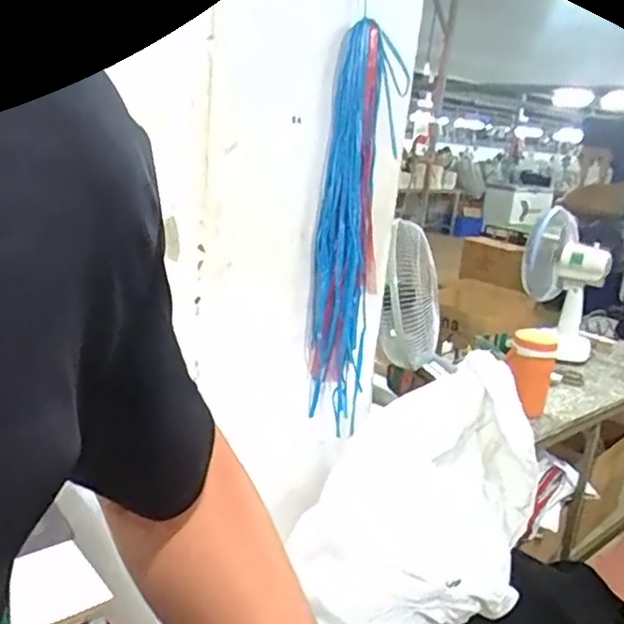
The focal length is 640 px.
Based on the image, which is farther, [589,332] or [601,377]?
[589,332]

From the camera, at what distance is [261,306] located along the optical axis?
1187 millimetres

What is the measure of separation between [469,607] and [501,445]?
1.136 ft

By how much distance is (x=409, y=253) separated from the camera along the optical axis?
59.09 inches

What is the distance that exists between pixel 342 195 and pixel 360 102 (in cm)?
16.0

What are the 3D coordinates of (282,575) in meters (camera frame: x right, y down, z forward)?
(-0.018, 0.160, 0.390)

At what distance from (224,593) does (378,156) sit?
0.950m

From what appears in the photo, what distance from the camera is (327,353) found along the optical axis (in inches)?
49.48

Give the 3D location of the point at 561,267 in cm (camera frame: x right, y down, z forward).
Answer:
(95.4, -17.0, 245.8)

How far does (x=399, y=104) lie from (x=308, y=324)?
43.2cm

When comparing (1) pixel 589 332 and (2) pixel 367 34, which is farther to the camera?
(1) pixel 589 332

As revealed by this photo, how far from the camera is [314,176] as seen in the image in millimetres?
1126

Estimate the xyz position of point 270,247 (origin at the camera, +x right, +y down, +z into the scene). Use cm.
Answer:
(-7.5, -11.5, 115.5)

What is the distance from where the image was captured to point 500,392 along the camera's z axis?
1.255 metres

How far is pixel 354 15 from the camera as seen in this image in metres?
1.045

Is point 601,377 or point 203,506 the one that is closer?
point 203,506

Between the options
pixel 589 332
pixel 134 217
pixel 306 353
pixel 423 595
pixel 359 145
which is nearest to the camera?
pixel 134 217

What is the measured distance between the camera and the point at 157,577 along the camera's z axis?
39.3 centimetres

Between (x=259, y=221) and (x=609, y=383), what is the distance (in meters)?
1.638

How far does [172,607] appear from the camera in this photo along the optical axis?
389 millimetres

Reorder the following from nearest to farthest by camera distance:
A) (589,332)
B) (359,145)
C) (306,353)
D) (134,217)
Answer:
(134,217) → (359,145) → (306,353) → (589,332)

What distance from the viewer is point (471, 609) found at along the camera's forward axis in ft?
3.388

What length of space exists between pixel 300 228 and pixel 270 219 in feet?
0.182
